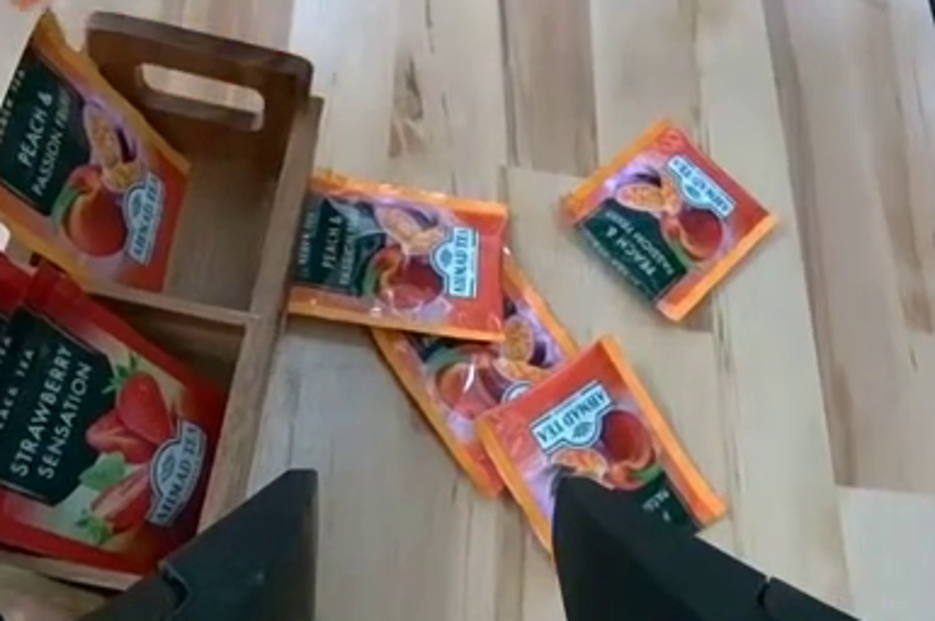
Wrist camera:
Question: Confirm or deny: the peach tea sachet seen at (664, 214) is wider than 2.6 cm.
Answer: Yes.

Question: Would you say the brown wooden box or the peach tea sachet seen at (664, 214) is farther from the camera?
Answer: The peach tea sachet.

